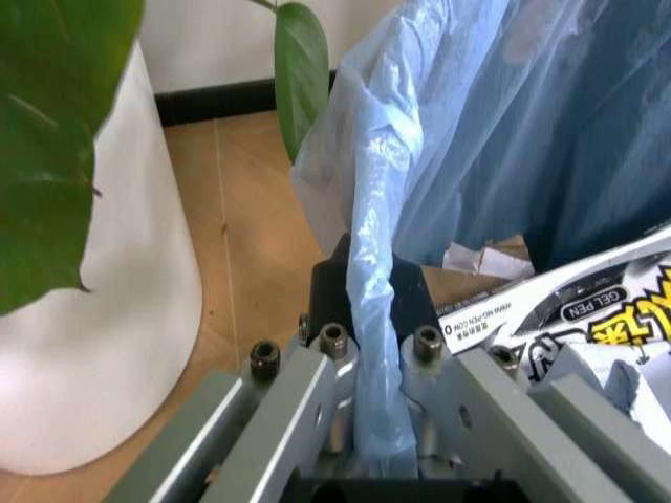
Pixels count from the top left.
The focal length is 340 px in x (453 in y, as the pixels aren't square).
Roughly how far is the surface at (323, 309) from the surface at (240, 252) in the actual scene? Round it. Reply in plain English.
Just about 53 centimetres.
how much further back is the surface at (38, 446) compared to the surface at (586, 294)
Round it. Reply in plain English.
Roughly 22 centimetres farther from the camera.
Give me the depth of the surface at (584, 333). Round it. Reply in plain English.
15 centimetres or so.
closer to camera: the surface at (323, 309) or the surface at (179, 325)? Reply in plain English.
Closer: the surface at (323, 309)
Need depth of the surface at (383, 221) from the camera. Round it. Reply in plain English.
Roughly 10 centimetres.
